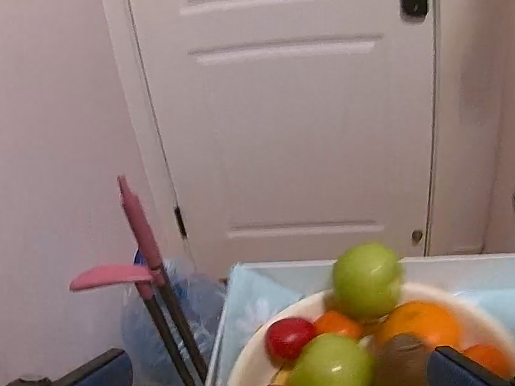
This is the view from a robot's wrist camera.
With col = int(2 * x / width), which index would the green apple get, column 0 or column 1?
Column 1

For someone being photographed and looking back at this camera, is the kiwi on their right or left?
Left

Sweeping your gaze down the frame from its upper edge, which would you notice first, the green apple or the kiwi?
The green apple

